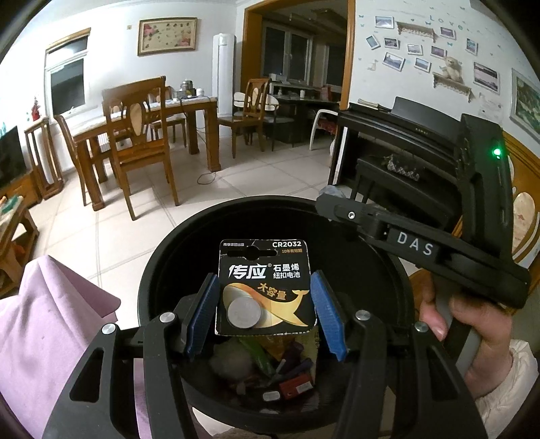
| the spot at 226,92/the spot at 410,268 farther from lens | The spot at 226,92 |
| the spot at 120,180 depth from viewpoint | 1.2 m |
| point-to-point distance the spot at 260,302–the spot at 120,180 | 1.6 m |
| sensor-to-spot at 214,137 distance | 1.9 m |
